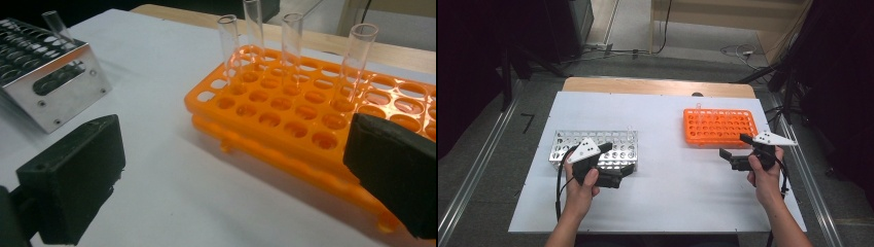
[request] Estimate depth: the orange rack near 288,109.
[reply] 19.3 cm
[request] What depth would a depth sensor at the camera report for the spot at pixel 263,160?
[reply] 20.1 cm
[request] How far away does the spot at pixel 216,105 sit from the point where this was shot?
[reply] 20.9 cm
